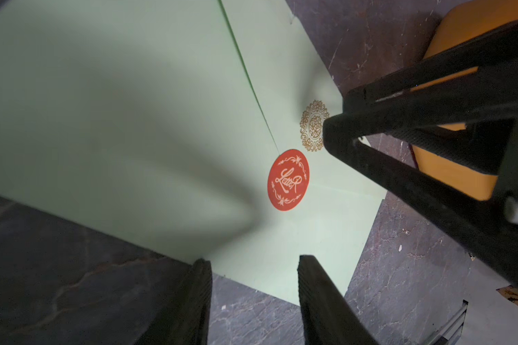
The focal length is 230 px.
[request] Report fingertip-to-cream envelope at (93, 112) range. Answer in cm.
[reply] 8.0 cm
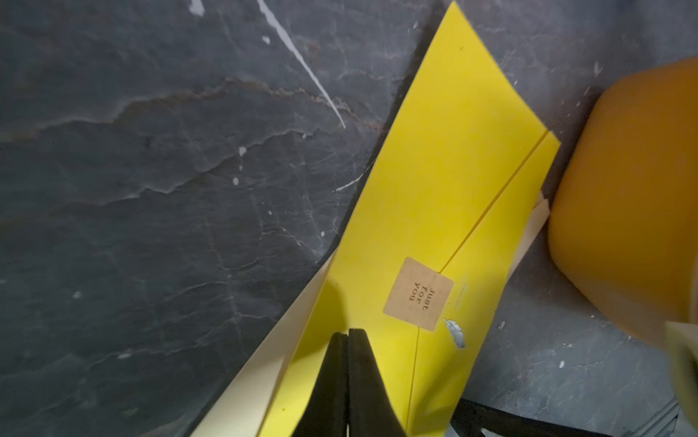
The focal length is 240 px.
[request] Report fingertip-to-brown seal sticker at (420, 292) range. Answer in cm.
[reply] 4.8 cm
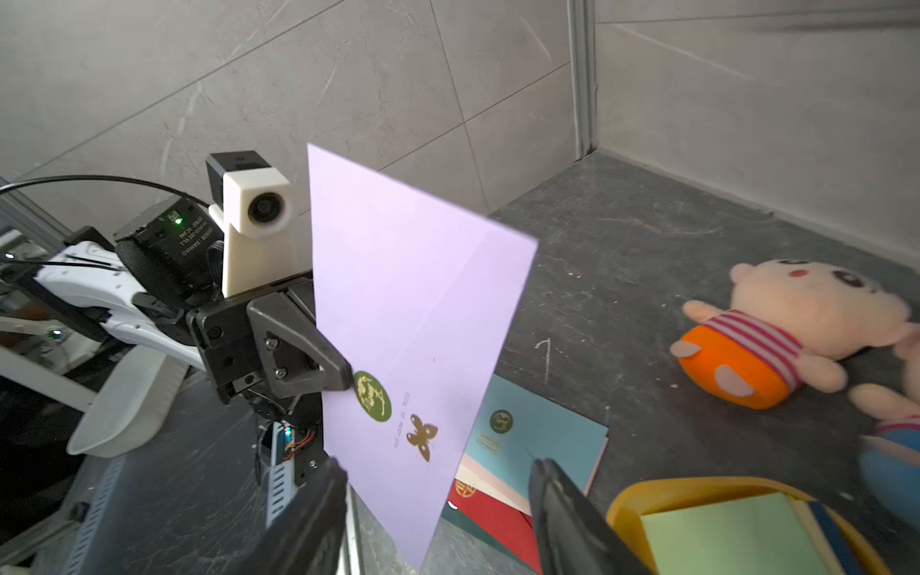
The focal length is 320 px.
[request] Report fingertip-to-lilac envelope at (419, 270) range. Answer in cm.
[reply] 6.1 cm
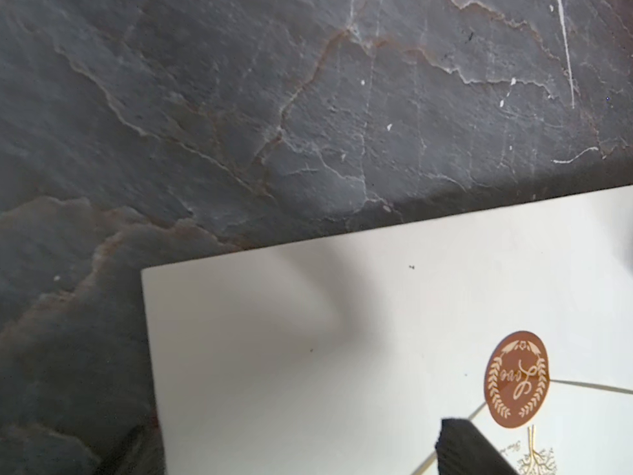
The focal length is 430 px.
[request] Report fingertip-to-brown round seal at (515, 383) range. Answer in cm.
[reply] 9.9 cm
